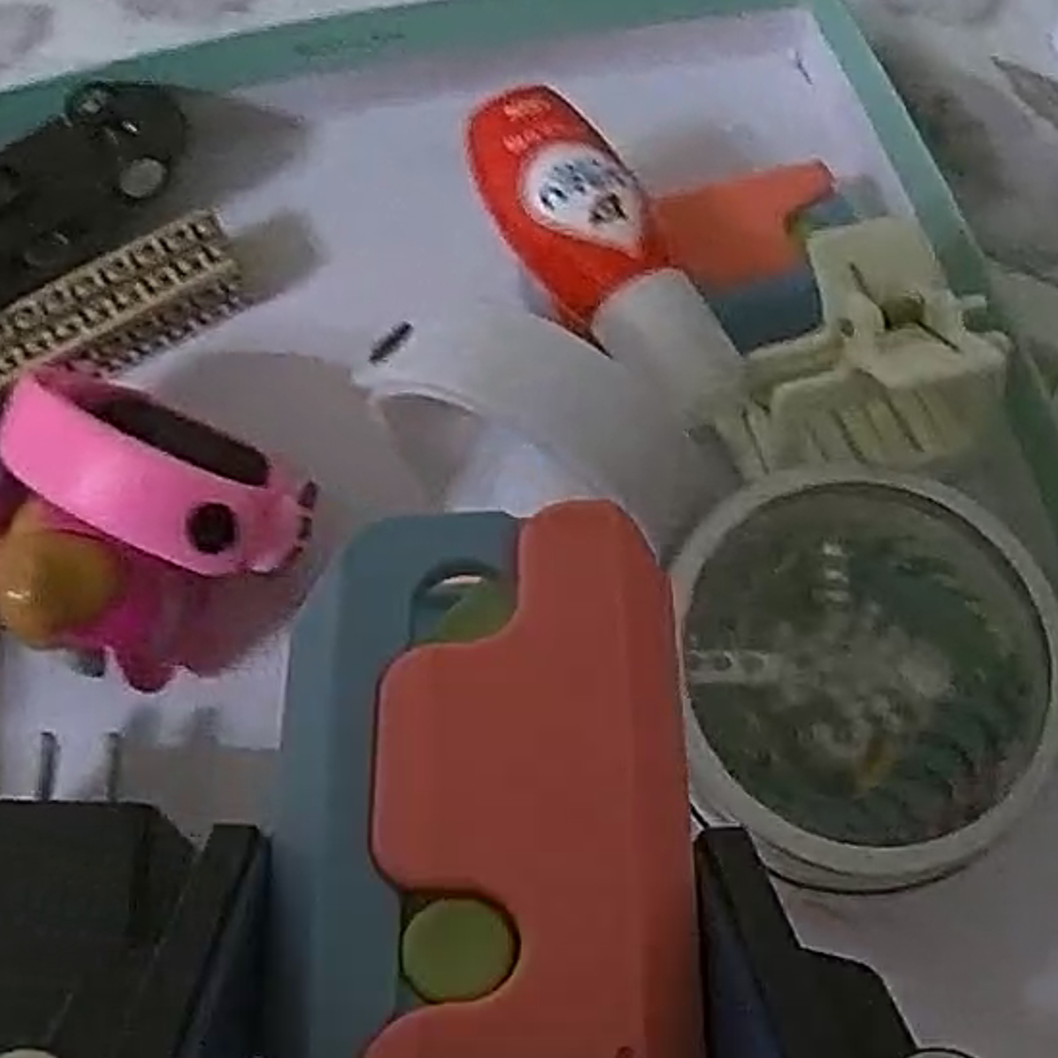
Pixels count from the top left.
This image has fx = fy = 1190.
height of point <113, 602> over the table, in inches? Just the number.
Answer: 1.4
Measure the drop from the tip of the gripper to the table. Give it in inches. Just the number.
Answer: 2.6
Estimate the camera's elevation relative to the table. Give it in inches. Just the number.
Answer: 7.8
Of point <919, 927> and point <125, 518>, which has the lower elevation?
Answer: point <919, 927>
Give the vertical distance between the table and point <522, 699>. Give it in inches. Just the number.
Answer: 3.5
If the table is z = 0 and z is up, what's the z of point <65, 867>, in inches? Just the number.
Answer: 1.1
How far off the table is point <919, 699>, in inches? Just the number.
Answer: 1.1
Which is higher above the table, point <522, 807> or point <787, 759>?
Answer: point <522, 807>
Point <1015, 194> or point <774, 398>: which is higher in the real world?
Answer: point <774, 398>
